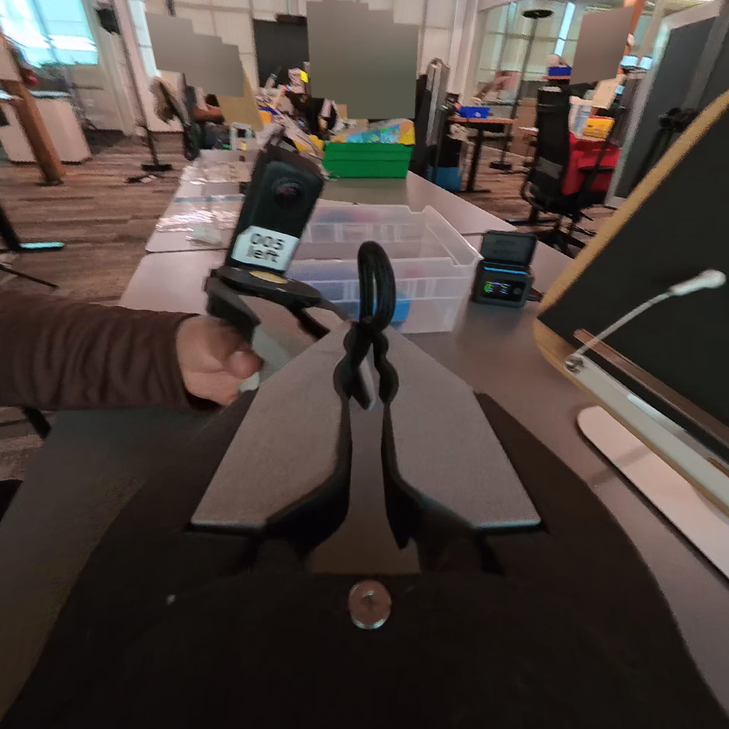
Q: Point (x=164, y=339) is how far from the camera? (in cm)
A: 29.6 centimetres
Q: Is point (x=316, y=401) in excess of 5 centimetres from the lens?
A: Yep
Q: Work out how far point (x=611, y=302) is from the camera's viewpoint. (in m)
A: 0.262 metres
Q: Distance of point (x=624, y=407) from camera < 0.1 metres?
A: Nope
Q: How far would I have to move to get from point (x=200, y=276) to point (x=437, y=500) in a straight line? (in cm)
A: 58.1 centimetres
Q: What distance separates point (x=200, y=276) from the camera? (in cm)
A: 55.5 centimetres
